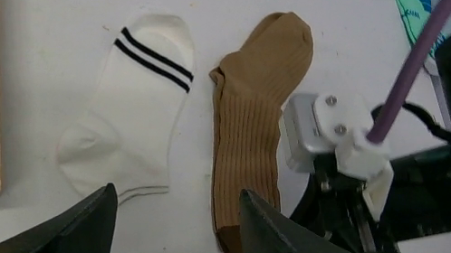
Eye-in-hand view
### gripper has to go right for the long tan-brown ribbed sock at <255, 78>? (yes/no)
yes

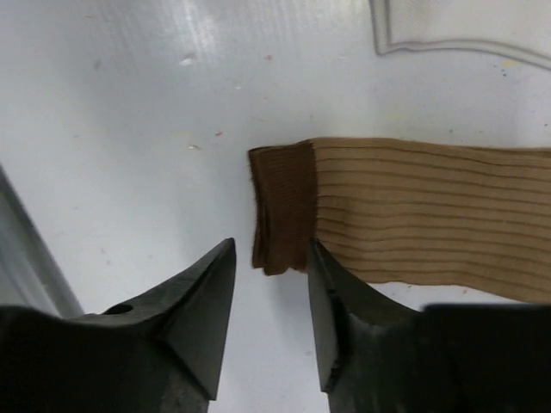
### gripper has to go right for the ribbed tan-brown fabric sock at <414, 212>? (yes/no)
yes

